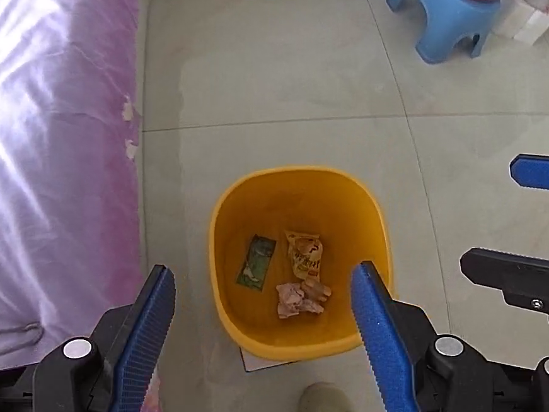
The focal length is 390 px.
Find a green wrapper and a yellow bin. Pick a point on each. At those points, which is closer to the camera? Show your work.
Green wrapper: at (254, 269), depth ≈ 63.1 cm
Yellow bin: at (367, 214), depth ≈ 47.4 cm
Depths: 47.4 < 63.1
Closer: yellow bin
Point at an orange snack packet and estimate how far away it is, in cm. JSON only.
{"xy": [305, 253], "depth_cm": 61.7}
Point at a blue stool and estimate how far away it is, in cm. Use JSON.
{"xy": [452, 9], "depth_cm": 85.0}
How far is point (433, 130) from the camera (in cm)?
93.3
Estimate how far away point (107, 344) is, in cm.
7.9
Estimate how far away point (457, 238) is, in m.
0.841
